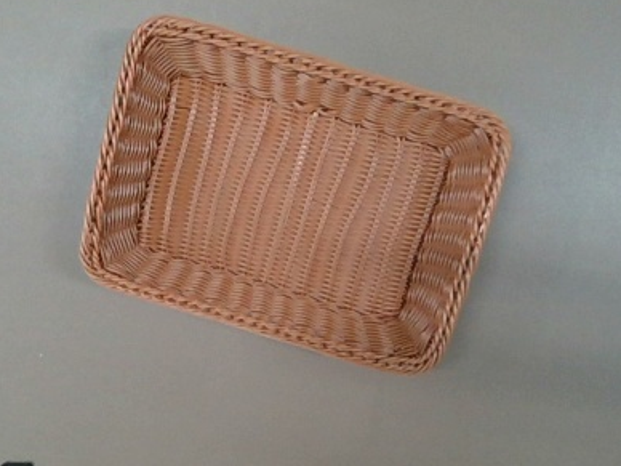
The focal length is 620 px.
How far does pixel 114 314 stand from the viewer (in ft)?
2.015

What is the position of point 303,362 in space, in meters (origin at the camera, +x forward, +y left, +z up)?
(0.626, 0.008, -0.132)

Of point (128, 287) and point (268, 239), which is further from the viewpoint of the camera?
point (268, 239)

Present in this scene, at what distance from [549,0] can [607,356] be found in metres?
0.348

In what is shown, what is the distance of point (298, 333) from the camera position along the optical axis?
0.566 m

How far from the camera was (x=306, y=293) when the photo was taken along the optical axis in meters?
0.619

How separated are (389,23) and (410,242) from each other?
208 mm

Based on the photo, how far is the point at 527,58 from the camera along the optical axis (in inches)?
23.97

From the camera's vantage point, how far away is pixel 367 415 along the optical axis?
24.95 inches

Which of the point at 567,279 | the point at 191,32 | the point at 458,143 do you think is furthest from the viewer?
the point at 567,279

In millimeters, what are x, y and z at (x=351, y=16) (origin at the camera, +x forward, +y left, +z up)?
(599, -37, 202)

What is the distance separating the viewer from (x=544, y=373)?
637mm

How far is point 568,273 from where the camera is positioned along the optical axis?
24.74 inches

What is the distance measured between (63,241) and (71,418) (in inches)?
7.39

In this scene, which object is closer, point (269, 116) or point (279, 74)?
point (279, 74)

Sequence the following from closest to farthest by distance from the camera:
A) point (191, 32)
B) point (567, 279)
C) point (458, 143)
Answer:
point (191, 32)
point (458, 143)
point (567, 279)

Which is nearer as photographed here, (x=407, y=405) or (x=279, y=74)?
(x=279, y=74)

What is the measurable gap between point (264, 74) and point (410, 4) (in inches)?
6.12

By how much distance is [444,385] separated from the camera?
24.95 inches

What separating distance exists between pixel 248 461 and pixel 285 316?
17.1 centimetres

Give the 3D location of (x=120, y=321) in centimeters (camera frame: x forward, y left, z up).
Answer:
(61.5, 19.4, -9.0)

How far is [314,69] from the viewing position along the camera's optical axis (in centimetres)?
54.6

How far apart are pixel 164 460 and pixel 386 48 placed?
18.51 inches
